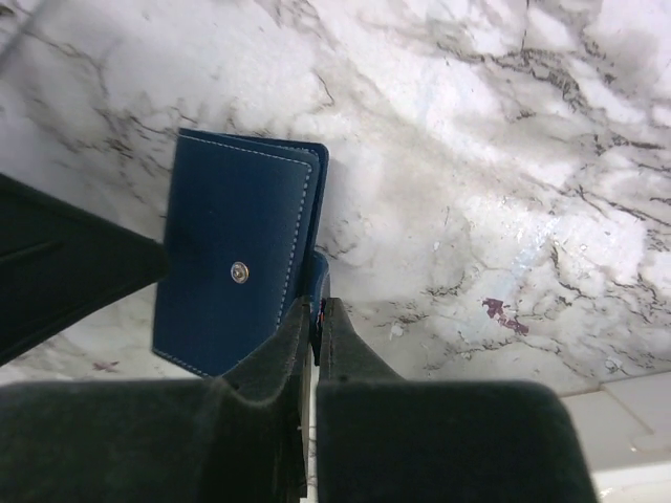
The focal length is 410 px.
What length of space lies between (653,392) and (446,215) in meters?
0.115

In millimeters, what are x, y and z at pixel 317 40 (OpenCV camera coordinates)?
(-10, -94, 179)

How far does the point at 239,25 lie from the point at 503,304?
174 millimetres

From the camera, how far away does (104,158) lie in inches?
7.75

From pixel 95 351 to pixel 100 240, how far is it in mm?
115

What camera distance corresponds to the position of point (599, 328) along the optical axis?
187 mm

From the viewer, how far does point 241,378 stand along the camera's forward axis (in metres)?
0.078

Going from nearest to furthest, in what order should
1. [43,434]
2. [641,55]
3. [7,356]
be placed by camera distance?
[43,434], [7,356], [641,55]

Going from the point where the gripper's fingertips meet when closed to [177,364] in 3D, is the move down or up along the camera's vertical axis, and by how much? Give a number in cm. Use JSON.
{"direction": "down", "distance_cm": 3.0}

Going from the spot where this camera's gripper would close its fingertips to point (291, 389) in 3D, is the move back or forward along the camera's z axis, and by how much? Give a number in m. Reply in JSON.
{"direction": "back", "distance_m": 0.076}

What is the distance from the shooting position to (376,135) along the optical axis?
0.601ft

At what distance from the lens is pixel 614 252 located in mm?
181

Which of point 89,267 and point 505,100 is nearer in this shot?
point 89,267

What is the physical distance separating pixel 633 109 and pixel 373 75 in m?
0.111

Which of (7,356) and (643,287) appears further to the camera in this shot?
(643,287)

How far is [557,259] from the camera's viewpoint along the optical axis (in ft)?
0.604

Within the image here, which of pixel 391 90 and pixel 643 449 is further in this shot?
pixel 391 90

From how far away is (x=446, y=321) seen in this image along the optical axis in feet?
0.635

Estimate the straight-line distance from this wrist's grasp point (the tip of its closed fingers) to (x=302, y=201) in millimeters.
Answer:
40

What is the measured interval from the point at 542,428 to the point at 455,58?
0.583 feet

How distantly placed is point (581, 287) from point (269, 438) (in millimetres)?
181

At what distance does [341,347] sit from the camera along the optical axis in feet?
0.318

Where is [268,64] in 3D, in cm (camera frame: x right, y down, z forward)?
(-3.1, -8.5, 18.3)

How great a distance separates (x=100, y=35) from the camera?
7.39 inches

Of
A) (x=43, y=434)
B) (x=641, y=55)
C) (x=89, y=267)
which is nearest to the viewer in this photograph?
(x=43, y=434)

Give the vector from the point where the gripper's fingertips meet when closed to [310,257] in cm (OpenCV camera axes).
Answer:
(-0.5, -1.8, 1.5)

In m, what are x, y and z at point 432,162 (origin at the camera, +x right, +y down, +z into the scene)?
(0.042, -0.041, 0.183)
